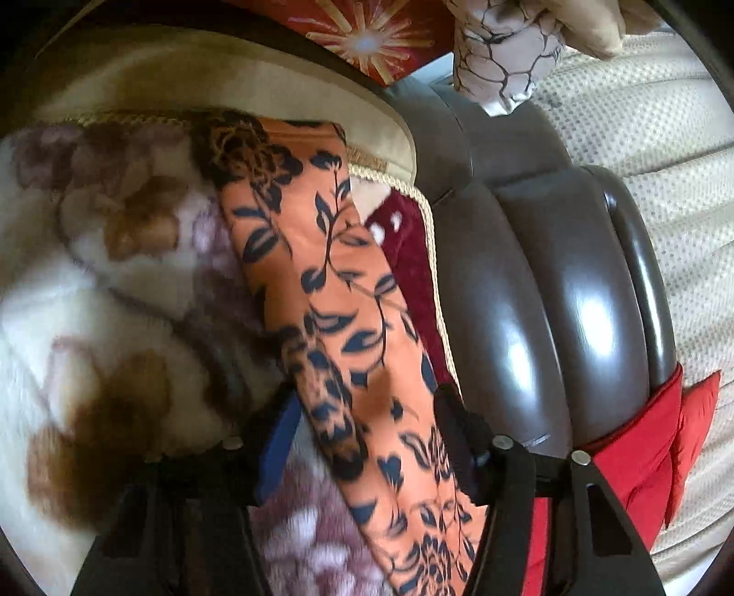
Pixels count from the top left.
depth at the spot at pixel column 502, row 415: 0.314 metres
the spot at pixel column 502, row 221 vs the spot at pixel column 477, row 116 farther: The spot at pixel column 477, row 116
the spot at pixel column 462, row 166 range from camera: 0.355 metres
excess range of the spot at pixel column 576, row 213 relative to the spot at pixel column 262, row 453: 0.301 metres
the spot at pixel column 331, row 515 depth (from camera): 0.095 metres
